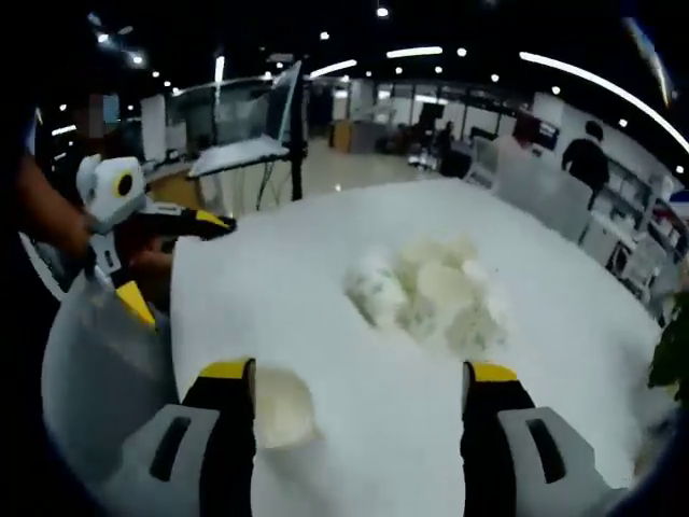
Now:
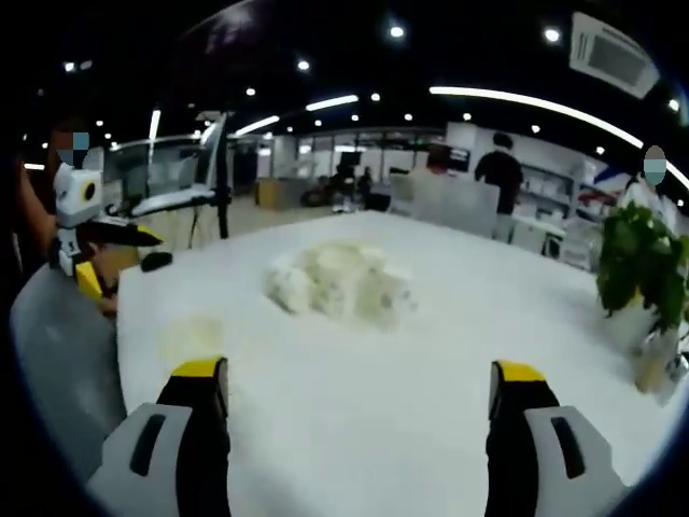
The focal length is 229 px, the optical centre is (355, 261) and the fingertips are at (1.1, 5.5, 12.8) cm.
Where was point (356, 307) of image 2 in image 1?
[446, 330]
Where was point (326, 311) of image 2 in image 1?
[413, 330]
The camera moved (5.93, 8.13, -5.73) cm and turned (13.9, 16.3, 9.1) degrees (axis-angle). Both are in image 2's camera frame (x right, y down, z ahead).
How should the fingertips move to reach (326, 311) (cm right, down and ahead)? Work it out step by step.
Same point in image 1: (413, 330)
Lens distortion: small
Without the rotation = (413, 330) rotated by (-13.9, -16.3, -9.1) degrees = (365, 387)
Shift in y = 387 - 311 = 76 px
Pixels from centre = 387 - 261 = 126 px
Depth = (focal length * move down - pixels from centre * move ahead) / shift = (229 * 8.13 - 126 * (-5.73)) / 76 = (1861.77 - (-721.98)) / 76 = 2583.75 / 76 = 34.0 cm
Right of the camera ≈ -4.3 cm
Down from the camera ≈ 7.6 cm
Offset = (right, down, depth) - fingertips = (-4.3, 7.6, 34.0) - (1.1, 5.5, 12.8) = (-5.4, 2.1, 21.2) cm
Between the fingers? no
